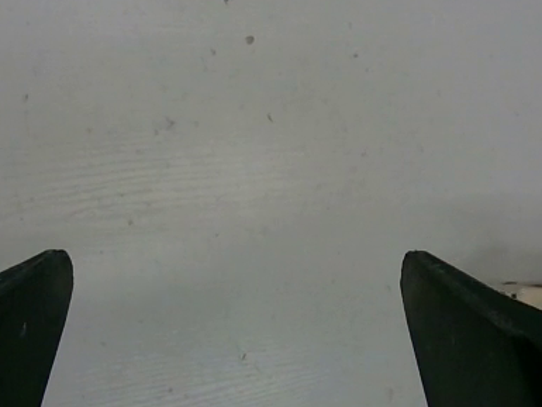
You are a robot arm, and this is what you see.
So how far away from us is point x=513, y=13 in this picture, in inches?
15.9
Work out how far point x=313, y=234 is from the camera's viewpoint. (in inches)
13.2
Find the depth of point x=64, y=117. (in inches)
11.2
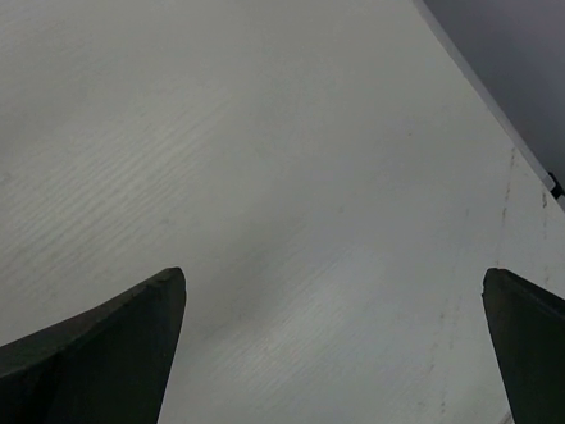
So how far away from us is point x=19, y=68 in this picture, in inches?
10.0
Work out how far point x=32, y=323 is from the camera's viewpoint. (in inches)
9.8
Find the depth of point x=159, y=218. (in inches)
10.4
